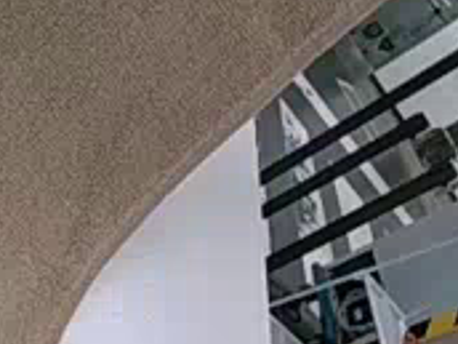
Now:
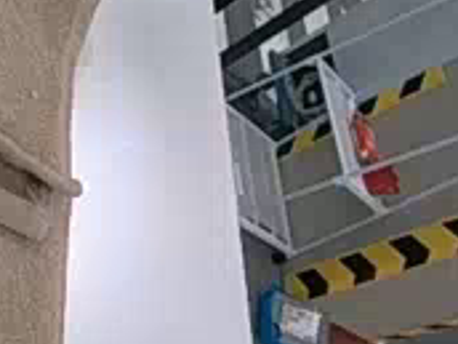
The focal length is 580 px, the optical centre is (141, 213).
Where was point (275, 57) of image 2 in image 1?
[319, 269]
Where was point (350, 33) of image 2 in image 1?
[398, 252]
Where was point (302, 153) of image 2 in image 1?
out of view
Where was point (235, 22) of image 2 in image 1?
[279, 231]
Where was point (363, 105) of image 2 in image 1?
[415, 327]
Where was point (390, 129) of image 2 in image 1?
out of view
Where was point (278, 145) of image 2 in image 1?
out of view
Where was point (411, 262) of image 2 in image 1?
out of view
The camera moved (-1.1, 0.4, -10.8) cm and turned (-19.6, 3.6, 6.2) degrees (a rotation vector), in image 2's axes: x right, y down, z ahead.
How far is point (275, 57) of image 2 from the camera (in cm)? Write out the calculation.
Match in image 1: (319, 269)
Lens distortion: small
Without the rotation = (319, 269) rotated by (19.6, -3.6, -6.2) degrees = (279, 50)
Disparity in y = 50 − 57 = -7 px, too small to triangulate
Estimated depth ≈ 284.2 cm
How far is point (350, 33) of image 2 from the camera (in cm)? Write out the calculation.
Match in image 1: (398, 252)
Lens distortion: small
Without the rotation = (398, 252) rotated by (19.6, -3.6, -6.2) degrees = (357, 24)
Disparity in y = 24 − 33 = -9 px, too small to triangulate
Estimated depth ≈ 250.7 cm
